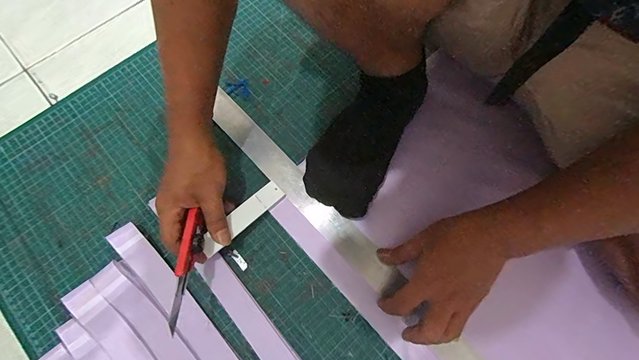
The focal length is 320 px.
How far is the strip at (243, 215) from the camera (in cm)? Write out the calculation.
Edge pixels: (203, 249), (278, 187)
Actual size ≈ 11.8 cm
Apparent size = √((278 - 203)² + (249 - 187)²) = 97 px
Depth = focal length · actual size / apparent size = 320 · 11.8 / 97 = 38.9 cm
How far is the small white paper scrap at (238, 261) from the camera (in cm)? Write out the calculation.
Edge pixels: (231, 251), (246, 269)
Actual size ≈ 2.9 cm
Apparent size = √((246 - 231)² + (269 - 251)²) = 23 px
Depth = focal length · actual size / apparent size = 320 · 2.9 / 23 = 40.3 cm
